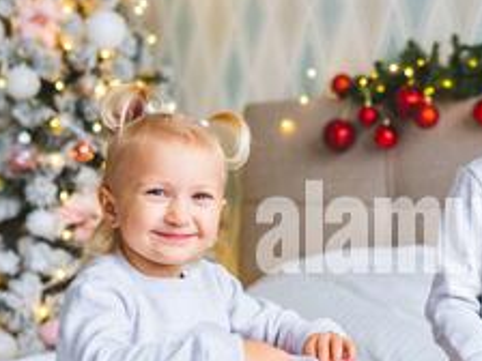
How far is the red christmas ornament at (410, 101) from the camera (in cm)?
277.5
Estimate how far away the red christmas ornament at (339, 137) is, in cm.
290.8
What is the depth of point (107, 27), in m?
3.107
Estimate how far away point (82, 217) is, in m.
3.086
